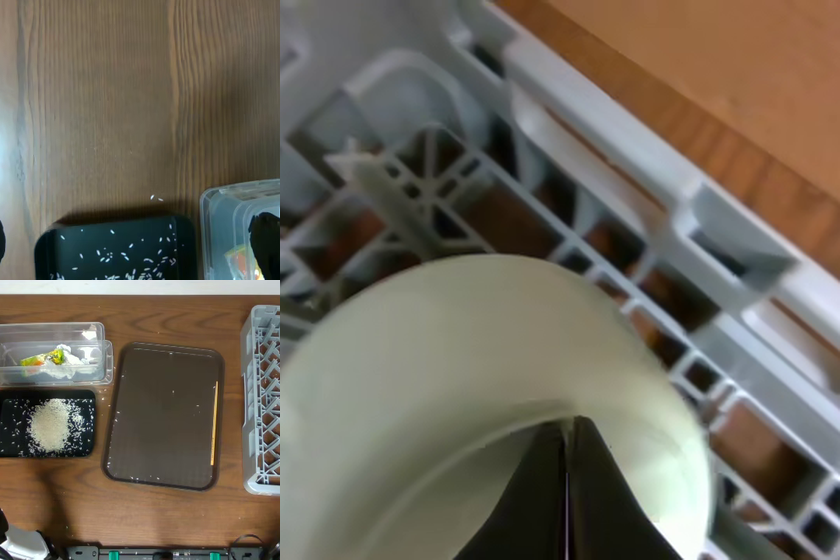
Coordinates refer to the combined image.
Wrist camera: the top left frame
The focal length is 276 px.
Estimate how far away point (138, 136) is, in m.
0.362
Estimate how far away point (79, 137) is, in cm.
34.6
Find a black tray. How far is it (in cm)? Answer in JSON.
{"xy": [116, 249], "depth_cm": 35.1}
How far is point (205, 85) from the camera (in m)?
0.381
